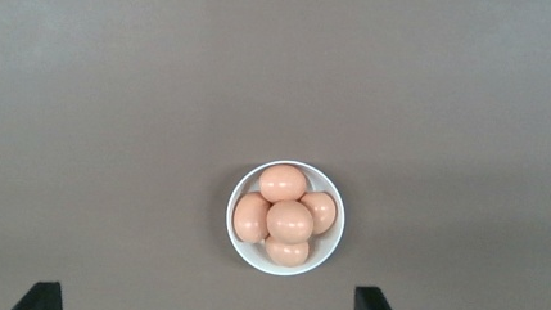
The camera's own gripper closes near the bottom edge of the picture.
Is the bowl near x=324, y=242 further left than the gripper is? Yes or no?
no

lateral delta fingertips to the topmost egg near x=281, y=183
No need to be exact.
5 centimetres right

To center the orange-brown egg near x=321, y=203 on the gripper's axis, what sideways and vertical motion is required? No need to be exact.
9 centimetres right; 7 centimetres down

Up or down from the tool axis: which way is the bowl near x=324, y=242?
down

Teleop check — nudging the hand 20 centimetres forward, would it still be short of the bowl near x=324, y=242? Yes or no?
yes

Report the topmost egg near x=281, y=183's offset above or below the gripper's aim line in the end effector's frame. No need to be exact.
5 centimetres down

